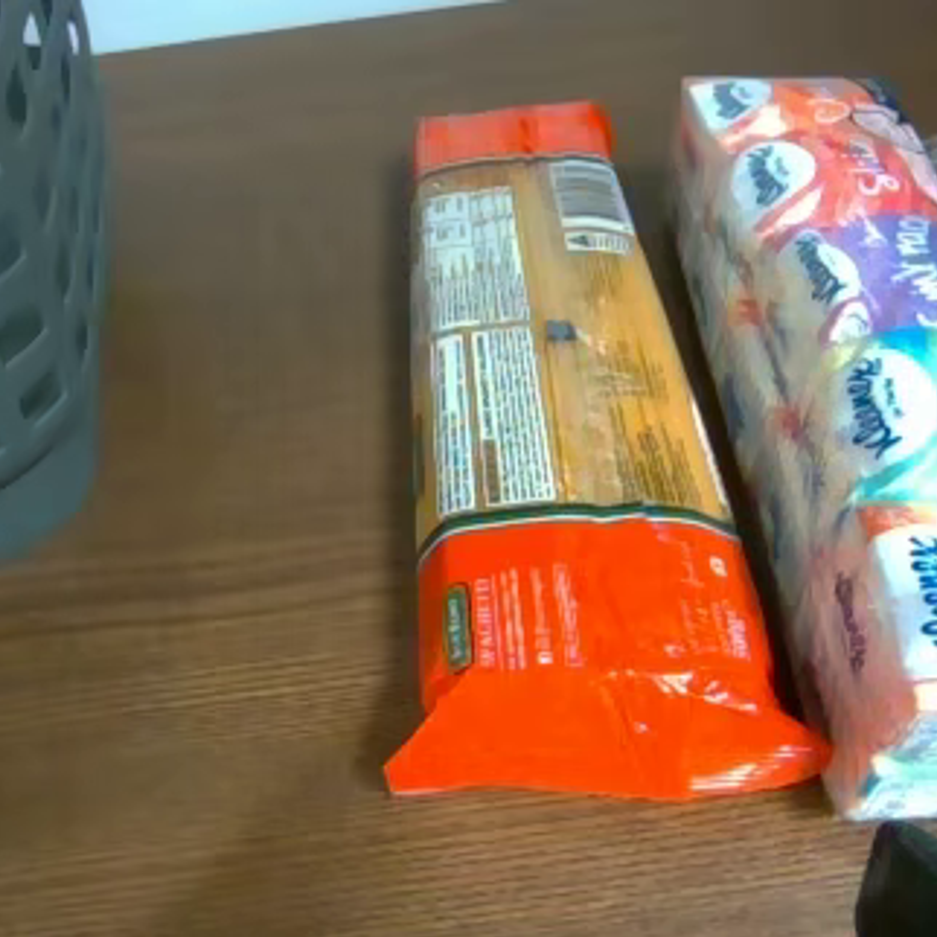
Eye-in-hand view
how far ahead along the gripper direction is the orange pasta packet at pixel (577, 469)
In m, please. 0.166 metres or so.
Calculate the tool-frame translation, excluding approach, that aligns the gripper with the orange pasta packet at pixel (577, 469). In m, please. The gripper should go 0.048 metres right and 0.022 metres down.
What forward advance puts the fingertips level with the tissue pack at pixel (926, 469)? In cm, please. 12.2 centimetres from the fingertips.
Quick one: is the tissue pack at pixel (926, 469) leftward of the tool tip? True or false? false
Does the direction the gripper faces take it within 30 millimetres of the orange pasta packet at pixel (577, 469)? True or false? false
